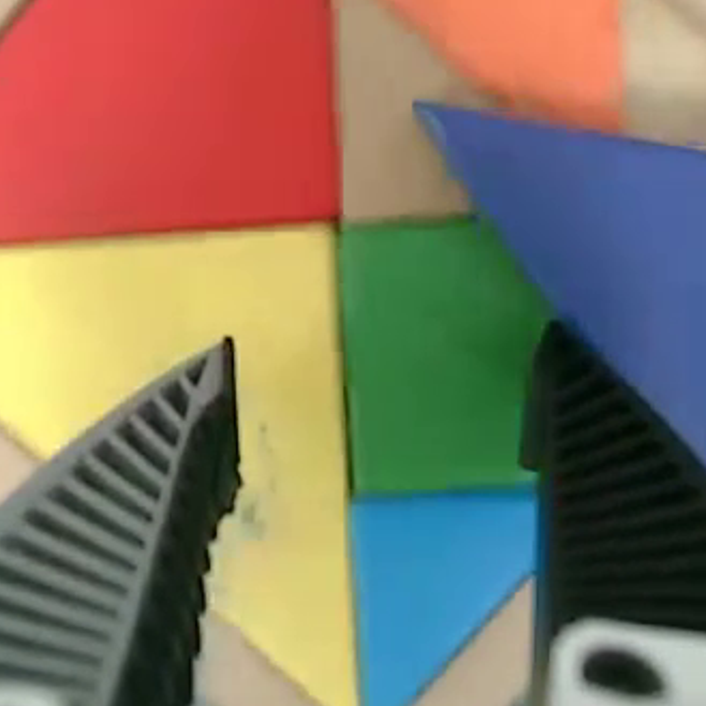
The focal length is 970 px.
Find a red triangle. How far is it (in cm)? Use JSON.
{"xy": [155, 97], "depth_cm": 12.9}
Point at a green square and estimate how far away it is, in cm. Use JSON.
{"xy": [445, 318], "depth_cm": 12.9}
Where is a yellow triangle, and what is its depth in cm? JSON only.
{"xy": [46, 333], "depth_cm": 13.3}
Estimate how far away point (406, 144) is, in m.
0.128
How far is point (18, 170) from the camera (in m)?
0.131
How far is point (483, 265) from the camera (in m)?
0.128
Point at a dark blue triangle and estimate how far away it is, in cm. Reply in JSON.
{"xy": [659, 247], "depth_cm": 12.1}
